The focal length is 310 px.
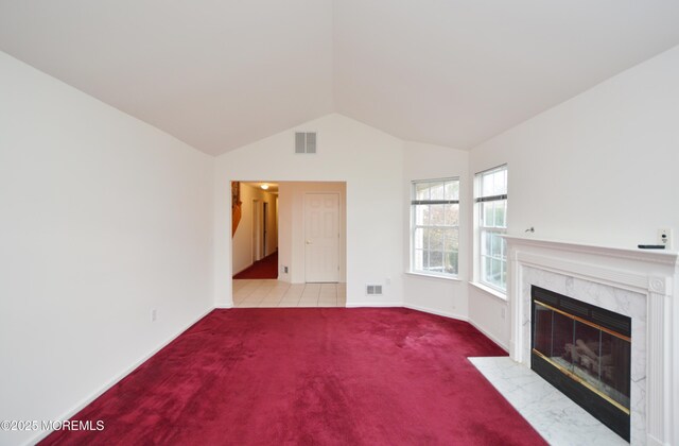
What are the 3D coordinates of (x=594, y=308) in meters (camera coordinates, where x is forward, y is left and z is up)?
(2.17, -1.79, -0.60)

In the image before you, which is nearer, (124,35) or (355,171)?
(124,35)

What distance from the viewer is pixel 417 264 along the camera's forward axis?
4.72m

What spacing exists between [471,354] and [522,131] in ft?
7.40

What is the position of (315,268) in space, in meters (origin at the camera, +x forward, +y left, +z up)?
(6.55, 0.51, -0.96)

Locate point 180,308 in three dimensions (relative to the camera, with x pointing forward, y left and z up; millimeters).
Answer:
(3754, 1930, -1039)

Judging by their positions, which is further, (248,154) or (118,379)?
(248,154)

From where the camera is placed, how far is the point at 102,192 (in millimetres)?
2471

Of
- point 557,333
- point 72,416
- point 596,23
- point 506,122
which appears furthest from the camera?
point 506,122

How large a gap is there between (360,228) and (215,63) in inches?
117

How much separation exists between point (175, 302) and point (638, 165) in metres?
4.32

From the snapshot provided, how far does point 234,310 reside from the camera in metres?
4.67

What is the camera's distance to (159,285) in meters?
3.29

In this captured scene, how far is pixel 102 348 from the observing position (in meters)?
2.46

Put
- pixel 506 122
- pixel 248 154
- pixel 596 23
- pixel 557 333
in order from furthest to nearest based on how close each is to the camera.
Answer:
pixel 248 154, pixel 506 122, pixel 557 333, pixel 596 23

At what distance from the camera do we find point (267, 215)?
10414 millimetres

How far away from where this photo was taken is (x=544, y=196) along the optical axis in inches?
105

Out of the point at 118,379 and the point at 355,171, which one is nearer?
the point at 118,379

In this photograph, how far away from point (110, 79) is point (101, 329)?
1921 millimetres

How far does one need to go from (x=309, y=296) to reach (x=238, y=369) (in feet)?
8.63

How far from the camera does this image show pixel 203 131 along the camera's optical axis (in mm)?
3742

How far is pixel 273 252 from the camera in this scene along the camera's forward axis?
448 inches

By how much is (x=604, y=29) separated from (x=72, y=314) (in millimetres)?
3826
